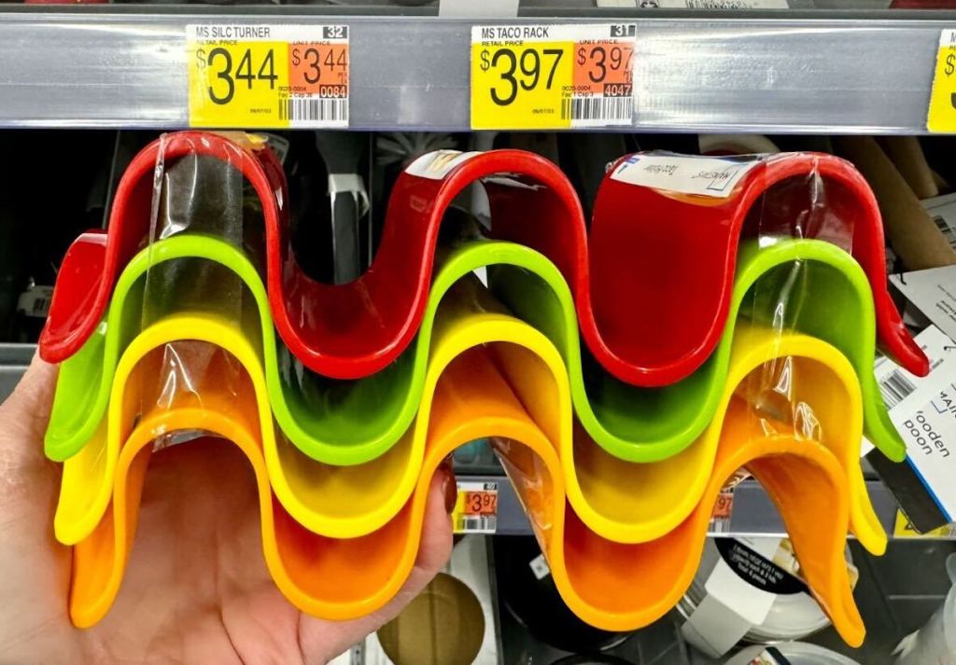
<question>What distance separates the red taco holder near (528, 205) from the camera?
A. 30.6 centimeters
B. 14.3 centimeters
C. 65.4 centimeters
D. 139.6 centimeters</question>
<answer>A.</answer>
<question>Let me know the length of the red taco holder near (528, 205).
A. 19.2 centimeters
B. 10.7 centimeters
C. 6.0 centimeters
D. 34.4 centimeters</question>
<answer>A.</answer>
